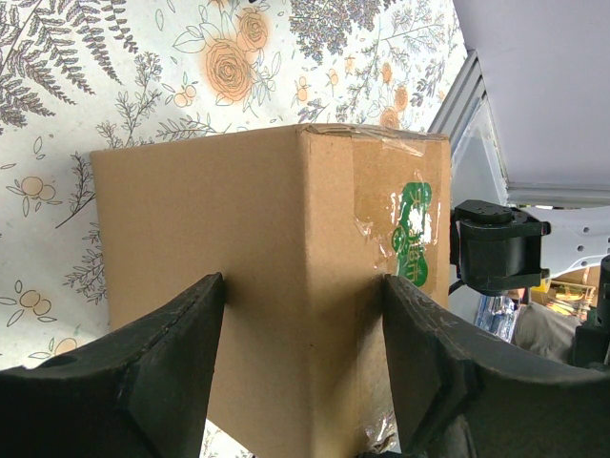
Q: Depth of point column 111, row 103 from the viewer, in cm?
A: 24.5 centimeters
Q: how far apart point column 506, row 353 and point column 10, row 35
(Unit: cm)
A: 25.7 centimeters
Q: What's the depth of point column 478, row 136 in this frame, in cm?
A: 64.8 centimeters
Q: Tell me how far it is between point column 111, row 103 and point column 276, row 76. (Unit: cm)
A: 13.9 centimeters
